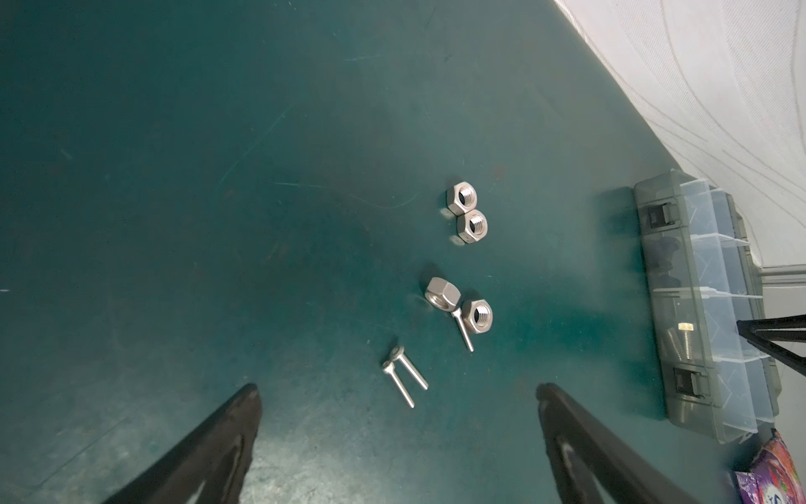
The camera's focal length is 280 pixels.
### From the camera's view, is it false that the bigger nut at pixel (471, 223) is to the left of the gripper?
yes

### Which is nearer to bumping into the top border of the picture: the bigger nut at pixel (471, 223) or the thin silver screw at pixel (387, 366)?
the bigger nut

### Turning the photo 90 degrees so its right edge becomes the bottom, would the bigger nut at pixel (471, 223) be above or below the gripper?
below

